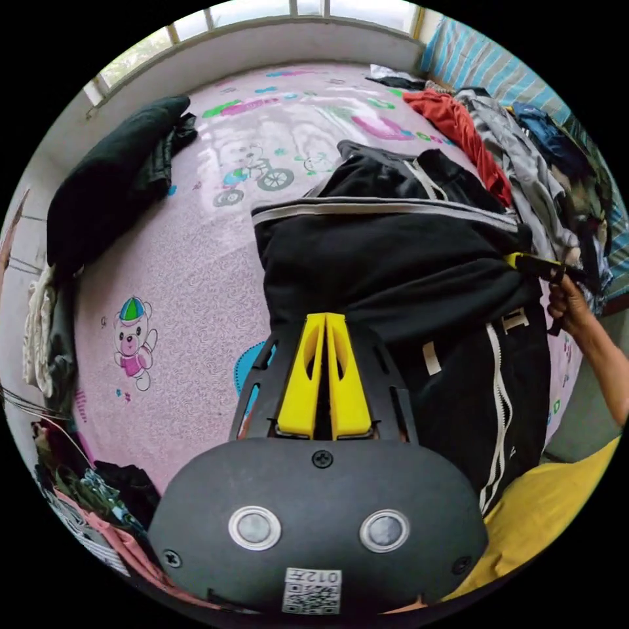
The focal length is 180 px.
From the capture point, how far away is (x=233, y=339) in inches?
9.09

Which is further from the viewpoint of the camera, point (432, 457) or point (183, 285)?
point (183, 285)

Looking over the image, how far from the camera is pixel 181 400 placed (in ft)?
0.702

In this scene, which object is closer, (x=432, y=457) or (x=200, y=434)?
(x=432, y=457)

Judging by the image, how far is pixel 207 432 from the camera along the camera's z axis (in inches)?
8.26

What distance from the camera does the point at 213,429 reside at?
212mm

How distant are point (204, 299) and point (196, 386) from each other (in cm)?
12.4

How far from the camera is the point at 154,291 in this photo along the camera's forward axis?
0.775 feet

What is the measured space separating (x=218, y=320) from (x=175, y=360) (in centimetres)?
9.6

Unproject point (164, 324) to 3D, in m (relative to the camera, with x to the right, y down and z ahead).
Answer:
(-0.237, 0.004, 0.229)

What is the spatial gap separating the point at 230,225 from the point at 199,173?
0.208m

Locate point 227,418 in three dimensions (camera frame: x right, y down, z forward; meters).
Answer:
(-0.123, 0.133, 0.215)

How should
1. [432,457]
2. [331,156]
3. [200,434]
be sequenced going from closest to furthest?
[432,457]
[200,434]
[331,156]

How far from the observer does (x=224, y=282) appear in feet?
0.792

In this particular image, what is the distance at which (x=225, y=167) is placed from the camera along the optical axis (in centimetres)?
27.6

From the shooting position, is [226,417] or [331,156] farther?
[331,156]

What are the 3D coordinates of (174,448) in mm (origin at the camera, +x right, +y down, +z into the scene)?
(-232, 207, 201)

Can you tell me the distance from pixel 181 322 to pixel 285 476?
0.272 m

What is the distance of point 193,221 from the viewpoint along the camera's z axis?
25.6 centimetres

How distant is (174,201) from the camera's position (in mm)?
264

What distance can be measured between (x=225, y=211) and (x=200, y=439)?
367 millimetres

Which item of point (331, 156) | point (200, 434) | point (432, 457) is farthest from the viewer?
point (331, 156)

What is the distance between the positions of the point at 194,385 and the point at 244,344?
3.96 inches
